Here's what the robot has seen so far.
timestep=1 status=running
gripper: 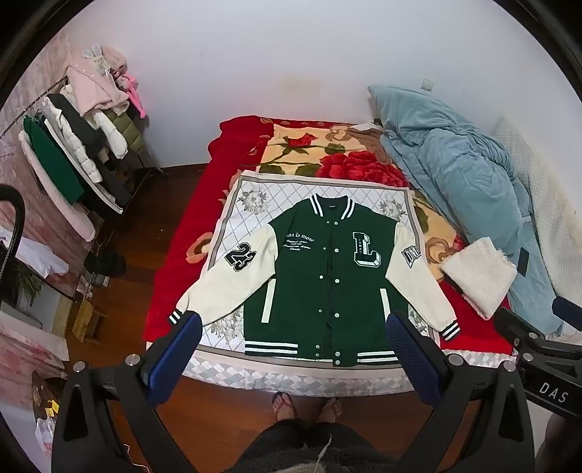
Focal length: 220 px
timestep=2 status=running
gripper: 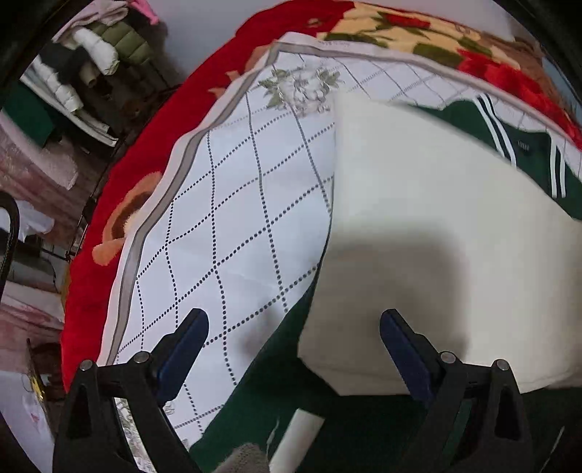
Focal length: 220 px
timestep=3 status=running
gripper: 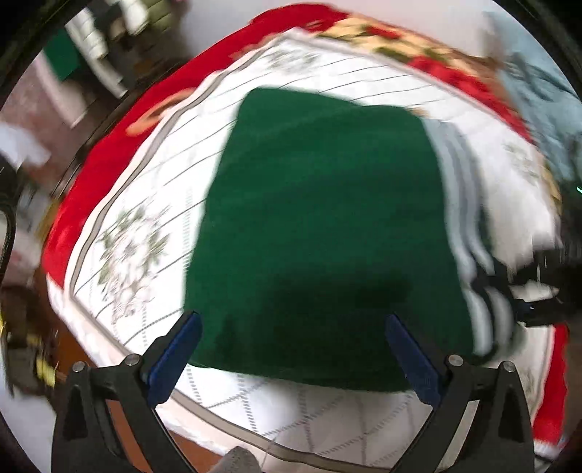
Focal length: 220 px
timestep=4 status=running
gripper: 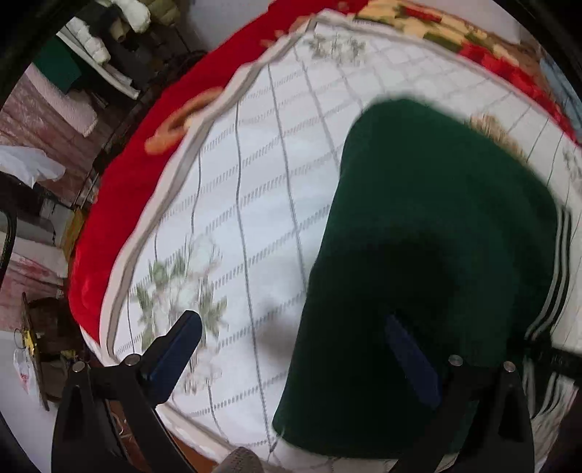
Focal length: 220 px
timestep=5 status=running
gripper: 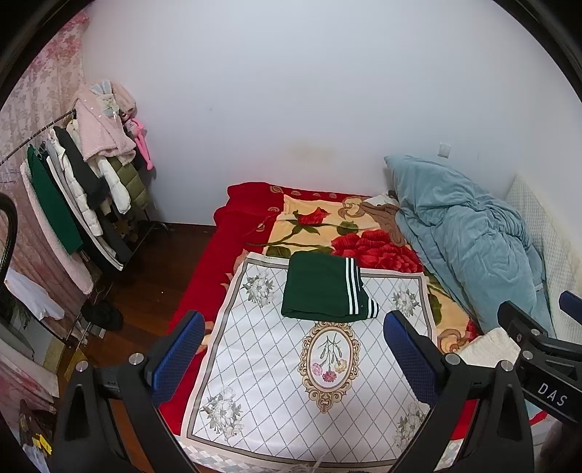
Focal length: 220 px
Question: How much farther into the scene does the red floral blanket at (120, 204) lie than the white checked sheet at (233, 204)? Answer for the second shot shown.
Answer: 42 millimeters

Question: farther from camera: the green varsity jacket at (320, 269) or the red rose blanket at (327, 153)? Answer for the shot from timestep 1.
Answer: the red rose blanket

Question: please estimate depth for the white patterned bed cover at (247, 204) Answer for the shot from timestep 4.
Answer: 223 millimeters

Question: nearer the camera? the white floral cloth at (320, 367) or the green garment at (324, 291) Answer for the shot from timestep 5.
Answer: the white floral cloth

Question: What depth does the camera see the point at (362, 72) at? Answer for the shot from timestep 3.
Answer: 368 millimeters

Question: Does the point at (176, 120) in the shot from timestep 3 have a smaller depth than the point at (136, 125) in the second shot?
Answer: yes

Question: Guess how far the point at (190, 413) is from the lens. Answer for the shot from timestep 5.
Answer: 500 millimeters

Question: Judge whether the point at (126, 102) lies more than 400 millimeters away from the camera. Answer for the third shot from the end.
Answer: yes

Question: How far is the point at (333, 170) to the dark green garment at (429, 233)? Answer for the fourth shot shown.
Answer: 136 millimeters

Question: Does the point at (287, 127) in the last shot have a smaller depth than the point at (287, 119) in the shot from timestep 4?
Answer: no

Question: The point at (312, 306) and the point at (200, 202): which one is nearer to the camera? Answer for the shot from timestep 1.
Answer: the point at (312, 306)

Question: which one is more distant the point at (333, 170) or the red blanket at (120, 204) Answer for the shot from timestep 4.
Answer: the red blanket at (120, 204)

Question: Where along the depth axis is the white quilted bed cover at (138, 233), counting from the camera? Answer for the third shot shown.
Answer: 236 millimeters

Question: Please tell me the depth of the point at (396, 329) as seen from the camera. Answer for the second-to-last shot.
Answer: 92 millimeters

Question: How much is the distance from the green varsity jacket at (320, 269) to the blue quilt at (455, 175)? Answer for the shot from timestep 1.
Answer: 725 millimeters

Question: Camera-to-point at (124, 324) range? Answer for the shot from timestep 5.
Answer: 1157 millimeters

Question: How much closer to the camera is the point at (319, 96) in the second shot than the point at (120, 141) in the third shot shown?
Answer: 56 millimeters

